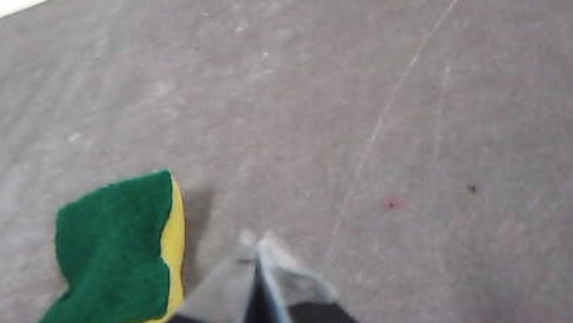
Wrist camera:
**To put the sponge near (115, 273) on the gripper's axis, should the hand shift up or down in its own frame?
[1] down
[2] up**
1

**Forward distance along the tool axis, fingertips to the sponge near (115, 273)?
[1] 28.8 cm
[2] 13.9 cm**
2

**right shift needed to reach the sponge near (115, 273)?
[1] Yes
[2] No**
2

